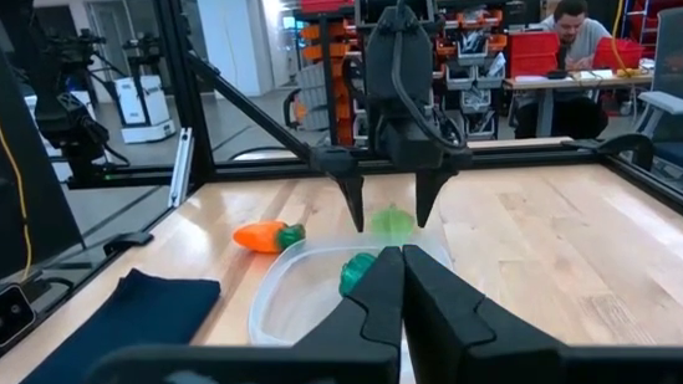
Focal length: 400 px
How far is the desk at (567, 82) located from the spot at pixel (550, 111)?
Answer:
About 216 millimetres.
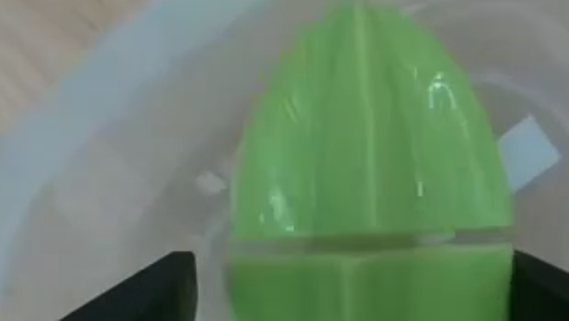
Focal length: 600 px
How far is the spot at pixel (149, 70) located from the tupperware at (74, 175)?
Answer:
About 32 millimetres.
